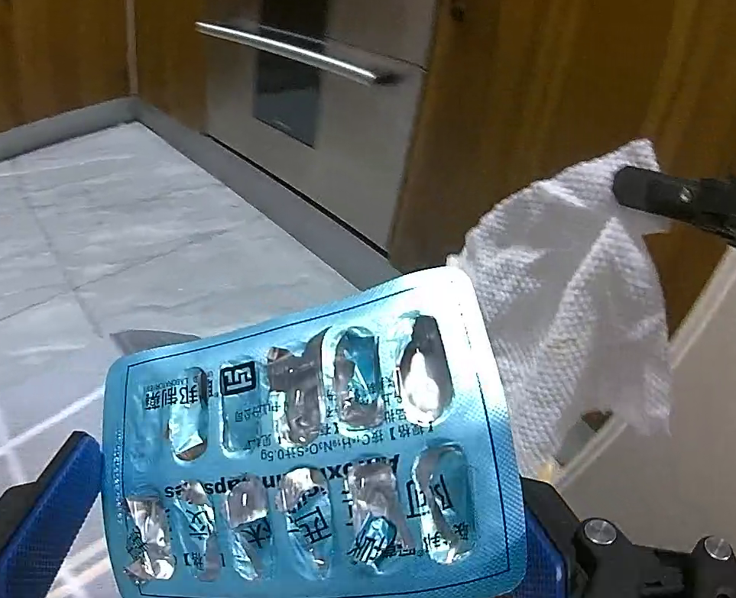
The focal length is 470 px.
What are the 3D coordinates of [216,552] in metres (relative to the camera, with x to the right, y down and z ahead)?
(-0.031, 0.055, 0.087)

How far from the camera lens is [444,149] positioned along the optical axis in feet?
2.043

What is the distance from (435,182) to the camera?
65.8 centimetres

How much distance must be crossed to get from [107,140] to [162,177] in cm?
34.1

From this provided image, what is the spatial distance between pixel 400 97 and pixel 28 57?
1104mm

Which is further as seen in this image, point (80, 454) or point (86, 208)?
point (86, 208)

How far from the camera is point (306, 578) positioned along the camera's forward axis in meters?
0.082

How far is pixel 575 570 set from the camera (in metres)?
0.067

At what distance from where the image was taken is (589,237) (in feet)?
0.655

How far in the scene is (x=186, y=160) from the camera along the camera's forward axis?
118.4 cm

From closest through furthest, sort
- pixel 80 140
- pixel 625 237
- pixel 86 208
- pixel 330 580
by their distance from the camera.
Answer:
pixel 330 580 → pixel 625 237 → pixel 86 208 → pixel 80 140

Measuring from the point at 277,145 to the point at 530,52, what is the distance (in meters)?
0.552

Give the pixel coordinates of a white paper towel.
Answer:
(564, 300)

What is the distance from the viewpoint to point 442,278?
0.099 meters

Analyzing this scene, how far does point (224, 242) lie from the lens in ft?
3.024

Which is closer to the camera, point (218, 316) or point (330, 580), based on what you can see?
point (330, 580)

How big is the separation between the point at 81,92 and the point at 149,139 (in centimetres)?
27.7

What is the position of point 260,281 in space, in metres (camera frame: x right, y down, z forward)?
(-0.198, -0.033, 0.853)
